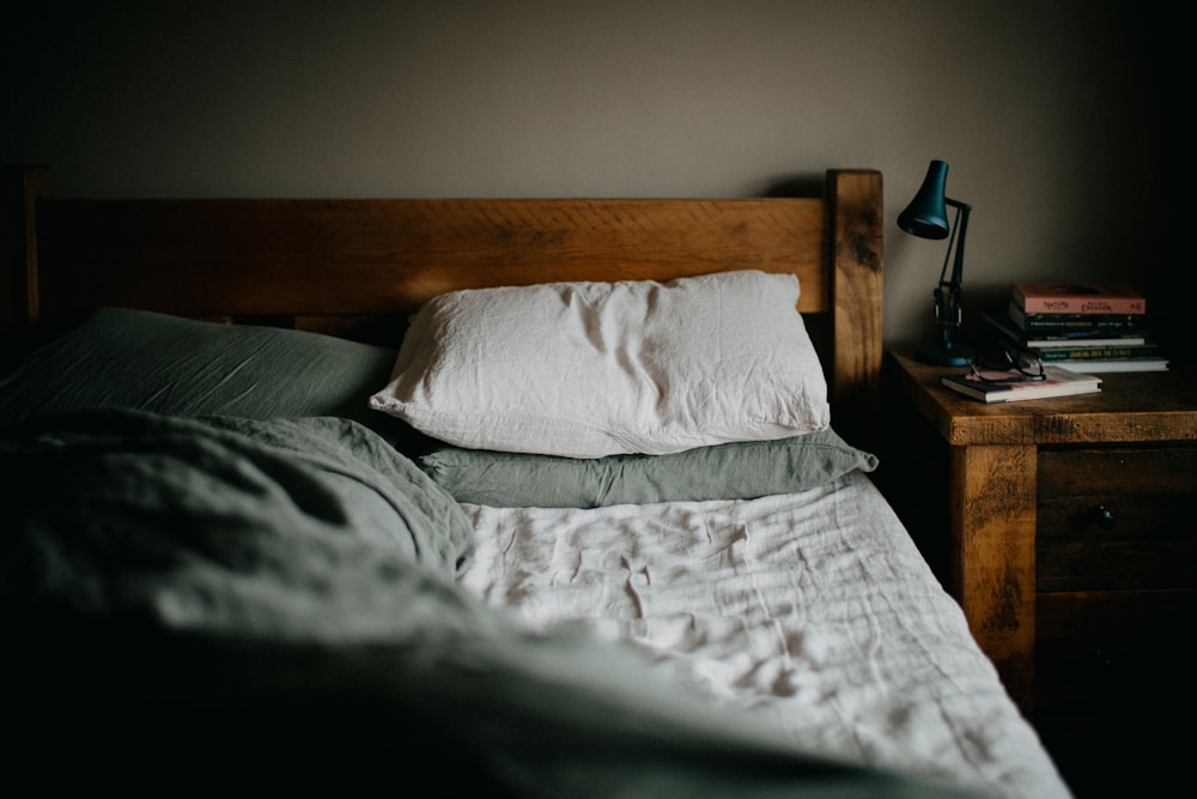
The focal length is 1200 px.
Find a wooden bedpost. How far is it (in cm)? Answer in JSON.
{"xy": [856, 301], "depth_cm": 213.8}
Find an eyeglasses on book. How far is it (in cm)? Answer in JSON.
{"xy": [1009, 364], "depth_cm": 203.6}
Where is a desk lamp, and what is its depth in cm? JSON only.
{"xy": [951, 288], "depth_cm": 210.4}
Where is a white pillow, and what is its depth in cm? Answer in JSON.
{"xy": [611, 368], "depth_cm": 181.9}
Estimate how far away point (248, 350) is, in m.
1.918
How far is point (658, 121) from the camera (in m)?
2.205
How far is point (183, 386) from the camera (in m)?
1.845
